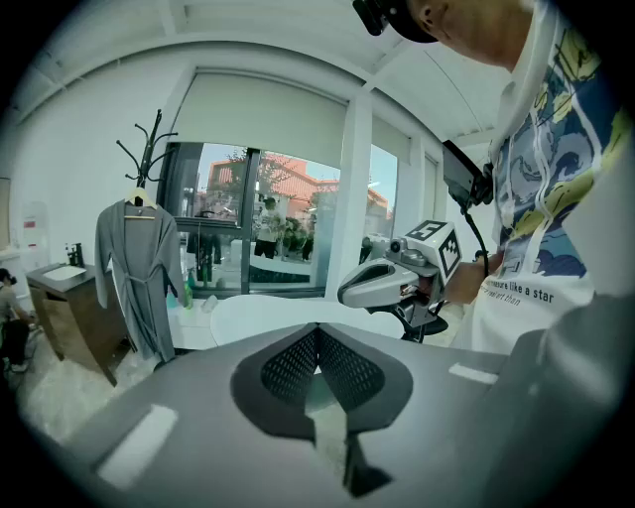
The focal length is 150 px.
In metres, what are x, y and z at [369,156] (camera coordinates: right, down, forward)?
(0.485, -0.909, 1.232)

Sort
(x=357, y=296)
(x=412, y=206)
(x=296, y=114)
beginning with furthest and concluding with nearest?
1. (x=412, y=206)
2. (x=296, y=114)
3. (x=357, y=296)

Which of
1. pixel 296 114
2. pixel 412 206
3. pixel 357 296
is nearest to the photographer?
pixel 357 296

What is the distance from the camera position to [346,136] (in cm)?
120.9

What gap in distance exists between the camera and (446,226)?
17.1cm

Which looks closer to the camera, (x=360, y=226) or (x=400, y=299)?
(x=400, y=299)

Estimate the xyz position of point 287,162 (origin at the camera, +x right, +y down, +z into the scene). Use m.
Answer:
(-0.278, -0.812, 1.214)

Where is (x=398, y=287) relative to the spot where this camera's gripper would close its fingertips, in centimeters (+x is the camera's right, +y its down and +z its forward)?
(9.2, -1.0, 6.1)

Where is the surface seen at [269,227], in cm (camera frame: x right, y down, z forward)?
(-43.8, -22.2, 129.8)

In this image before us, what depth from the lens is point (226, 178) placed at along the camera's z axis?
1.053m

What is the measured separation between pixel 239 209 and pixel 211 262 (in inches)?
20.57

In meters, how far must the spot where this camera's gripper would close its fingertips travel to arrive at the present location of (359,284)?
0.089

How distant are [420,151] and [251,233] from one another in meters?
2.254

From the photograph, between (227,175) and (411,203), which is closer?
(227,175)

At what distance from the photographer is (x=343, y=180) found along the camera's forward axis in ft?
4.133

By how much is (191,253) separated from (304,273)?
107.9 cm

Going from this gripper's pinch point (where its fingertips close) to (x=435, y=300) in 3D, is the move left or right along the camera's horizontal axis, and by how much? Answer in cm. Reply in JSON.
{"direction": "right", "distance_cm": 16.0}

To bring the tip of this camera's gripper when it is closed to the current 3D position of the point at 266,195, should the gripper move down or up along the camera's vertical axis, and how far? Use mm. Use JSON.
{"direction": "up", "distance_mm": 544}

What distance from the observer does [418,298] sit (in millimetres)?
194

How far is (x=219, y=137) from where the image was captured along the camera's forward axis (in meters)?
0.861

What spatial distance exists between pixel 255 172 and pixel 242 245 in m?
0.608

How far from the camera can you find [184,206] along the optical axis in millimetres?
965

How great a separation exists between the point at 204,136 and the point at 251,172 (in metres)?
0.488

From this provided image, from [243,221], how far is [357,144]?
1205mm

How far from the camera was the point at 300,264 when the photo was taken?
1526 millimetres

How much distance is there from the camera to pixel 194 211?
1.008 metres

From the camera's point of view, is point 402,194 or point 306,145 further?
point 402,194
